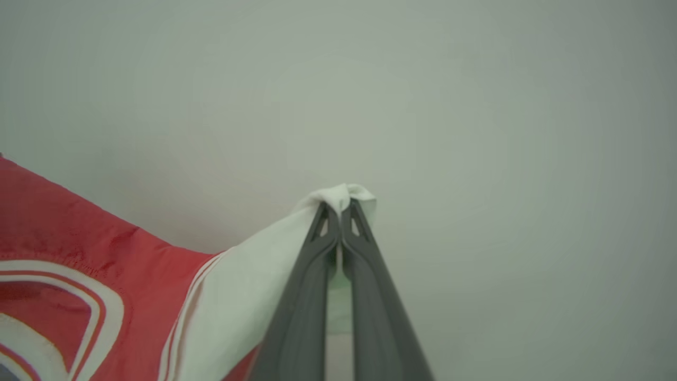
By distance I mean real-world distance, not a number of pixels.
1. What distance is there between point (528, 49) and point (552, 139)? A rough figure will do.
9 cm.
2. What distance is there between point (612, 336) and point (400, 61)? A rough figure will do.
39 cm.
3. What distance is there between point (598, 83) and point (580, 71)? A rough figure will do.
2 cm.
4. depth from camera for point (528, 49)
A rough figure will do.
24 cm.
5. Tell me: point (552, 139) or point (291, 80), which is nearer the camera?
Point (552, 139).
6. Compute the depth of point (598, 83) in camera coordinates. A rough figure will do.
23 cm.
